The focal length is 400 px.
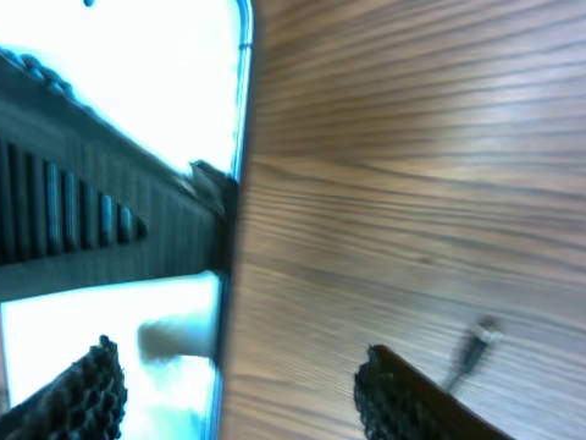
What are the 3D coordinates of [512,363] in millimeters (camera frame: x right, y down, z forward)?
(112, 74, 216)

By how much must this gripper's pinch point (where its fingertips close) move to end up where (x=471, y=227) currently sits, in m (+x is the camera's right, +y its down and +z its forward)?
(0.102, -0.030, 0.121)

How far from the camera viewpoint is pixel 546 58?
0.189m

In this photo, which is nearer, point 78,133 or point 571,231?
point 78,133

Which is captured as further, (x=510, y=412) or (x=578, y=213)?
(x=510, y=412)

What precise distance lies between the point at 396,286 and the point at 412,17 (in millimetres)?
149

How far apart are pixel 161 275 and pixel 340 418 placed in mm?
238

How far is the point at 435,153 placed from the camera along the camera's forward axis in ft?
0.721

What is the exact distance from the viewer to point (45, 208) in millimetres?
83

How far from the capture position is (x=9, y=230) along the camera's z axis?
0.085 metres

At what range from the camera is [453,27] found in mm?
206

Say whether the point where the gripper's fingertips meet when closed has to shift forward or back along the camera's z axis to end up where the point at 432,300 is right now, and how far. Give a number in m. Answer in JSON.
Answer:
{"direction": "forward", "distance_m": 0.138}

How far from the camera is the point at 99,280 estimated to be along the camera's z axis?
86 millimetres

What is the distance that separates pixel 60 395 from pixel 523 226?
0.208m

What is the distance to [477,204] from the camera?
213 millimetres

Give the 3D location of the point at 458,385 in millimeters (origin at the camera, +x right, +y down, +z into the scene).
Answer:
(92, 93, 232)

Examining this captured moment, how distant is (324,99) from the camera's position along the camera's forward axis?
248 mm

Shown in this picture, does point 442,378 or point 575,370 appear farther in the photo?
point 442,378

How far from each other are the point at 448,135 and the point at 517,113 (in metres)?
0.031

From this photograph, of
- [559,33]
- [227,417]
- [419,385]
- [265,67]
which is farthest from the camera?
[227,417]

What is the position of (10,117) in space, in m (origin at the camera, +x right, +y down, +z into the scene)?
(-0.057, -0.021, 0.074)

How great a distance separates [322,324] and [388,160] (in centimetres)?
11.8

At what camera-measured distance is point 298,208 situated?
27.1 cm

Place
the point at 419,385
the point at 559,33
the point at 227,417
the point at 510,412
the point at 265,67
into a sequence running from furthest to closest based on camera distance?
the point at 227,417 → the point at 265,67 → the point at 510,412 → the point at 559,33 → the point at 419,385

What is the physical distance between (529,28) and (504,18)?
1.2 cm

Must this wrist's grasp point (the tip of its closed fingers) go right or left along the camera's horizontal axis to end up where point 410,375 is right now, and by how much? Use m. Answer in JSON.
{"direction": "right", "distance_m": 0.032}

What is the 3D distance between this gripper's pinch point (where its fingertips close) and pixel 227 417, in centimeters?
28.6
